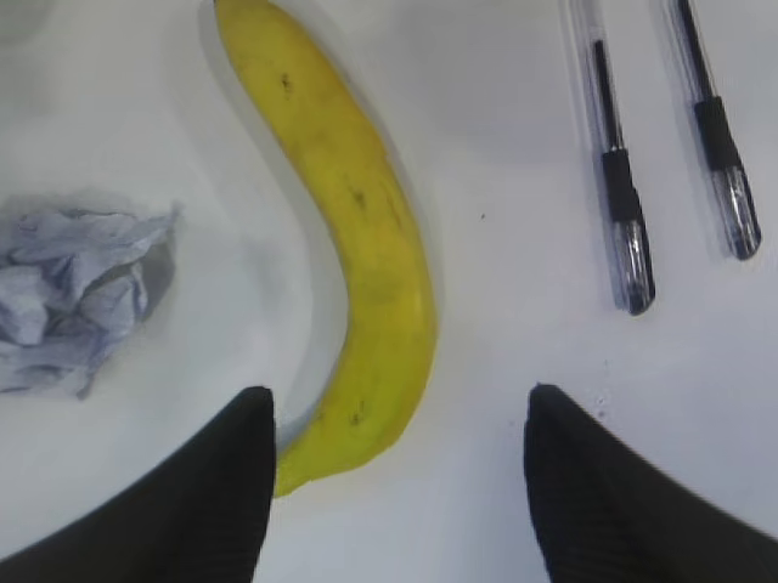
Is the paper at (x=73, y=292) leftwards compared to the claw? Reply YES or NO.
YES
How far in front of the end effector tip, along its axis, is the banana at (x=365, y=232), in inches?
around 3.9 inches
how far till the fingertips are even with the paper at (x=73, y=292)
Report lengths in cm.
around 9.5 centimetres
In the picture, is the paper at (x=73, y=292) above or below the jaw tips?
above
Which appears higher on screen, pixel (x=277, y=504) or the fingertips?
the fingertips
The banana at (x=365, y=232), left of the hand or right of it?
left
